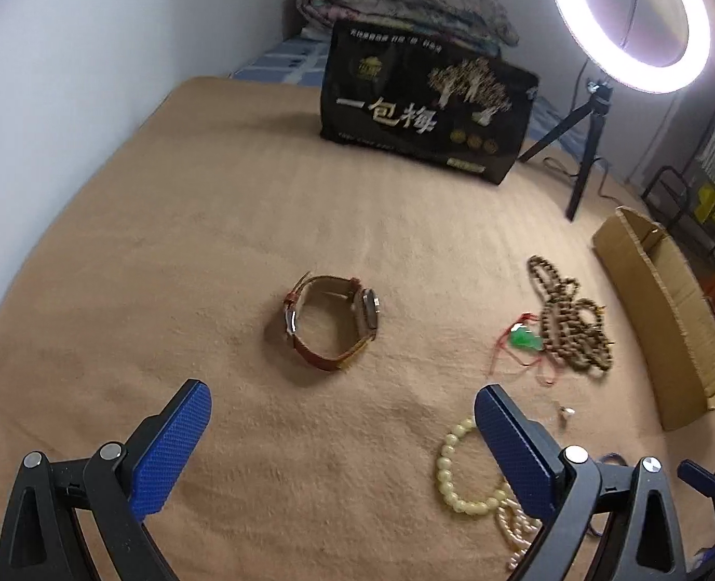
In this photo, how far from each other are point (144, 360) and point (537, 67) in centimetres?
186.5

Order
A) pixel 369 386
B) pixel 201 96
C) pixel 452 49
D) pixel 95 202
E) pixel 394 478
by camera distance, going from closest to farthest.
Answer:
pixel 394 478 → pixel 369 386 → pixel 95 202 → pixel 452 49 → pixel 201 96

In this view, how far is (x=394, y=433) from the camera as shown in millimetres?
171

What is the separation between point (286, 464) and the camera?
149mm

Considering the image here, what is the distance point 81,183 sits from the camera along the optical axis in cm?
24.6

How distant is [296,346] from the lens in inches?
7.29

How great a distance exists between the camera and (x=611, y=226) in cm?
28.4

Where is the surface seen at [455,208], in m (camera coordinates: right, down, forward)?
(0.099, -0.082, 0.305)

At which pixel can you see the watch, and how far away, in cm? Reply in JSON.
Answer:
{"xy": [334, 322], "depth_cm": 20.5}

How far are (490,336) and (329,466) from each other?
0.144m

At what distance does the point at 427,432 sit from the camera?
17.2 centimetres

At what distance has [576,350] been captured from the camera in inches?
8.54

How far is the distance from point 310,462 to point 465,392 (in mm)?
105

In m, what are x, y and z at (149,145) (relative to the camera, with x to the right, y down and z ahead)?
(-0.246, -0.176, 0.295)

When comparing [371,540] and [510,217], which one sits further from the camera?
[510,217]

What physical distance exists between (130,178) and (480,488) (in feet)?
1.318

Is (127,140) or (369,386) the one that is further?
(127,140)

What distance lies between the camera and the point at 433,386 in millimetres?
191
